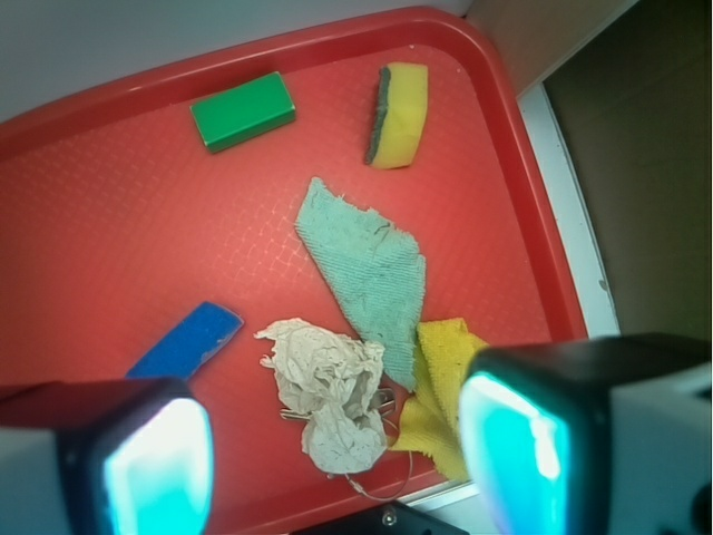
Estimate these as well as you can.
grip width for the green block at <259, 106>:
0.031 m.
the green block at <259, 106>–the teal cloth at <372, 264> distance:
0.120 m.
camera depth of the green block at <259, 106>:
0.223 m.
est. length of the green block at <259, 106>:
0.059 m.
